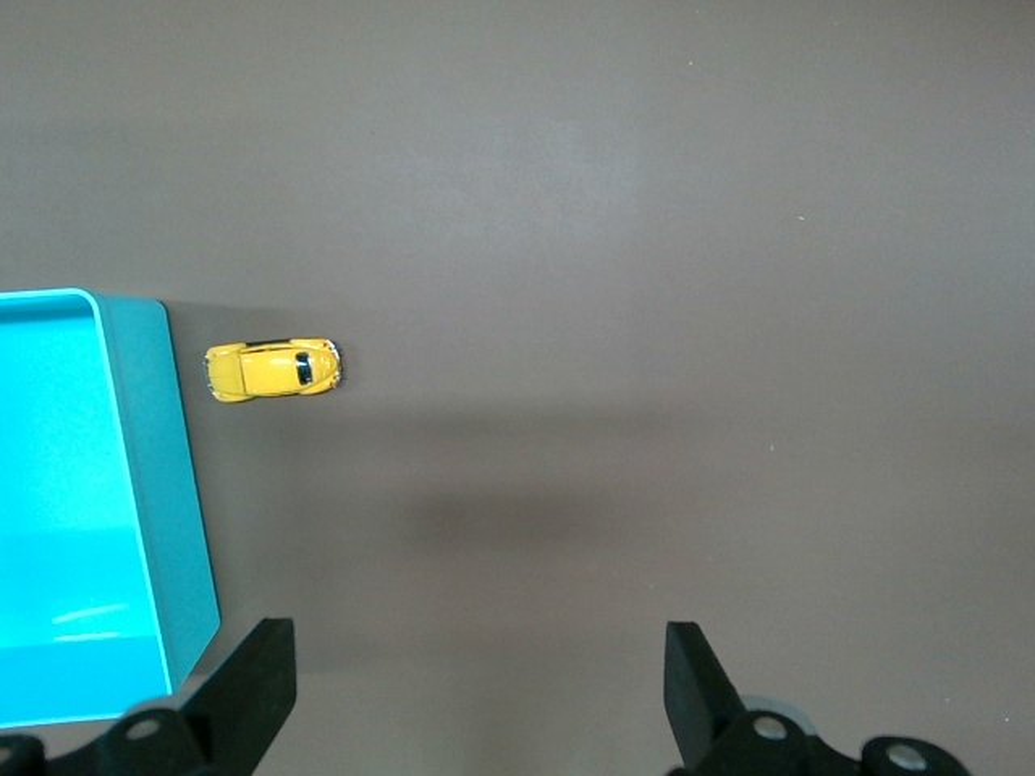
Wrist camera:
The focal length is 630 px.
<question>Would moving the teal box near [109, 613] left or right bring it to the horizontal centre of the image?</question>
<answer>Right</answer>
<question>Using the yellow car as the anchor, say whether the teal box near [109, 613] is right or left of it in the image.</question>
<answer>Left</answer>
<question>Judging by the image, which way, down or up, should the teal box near [109, 613] go to reach the yellow car?</question>
<answer>Up</answer>
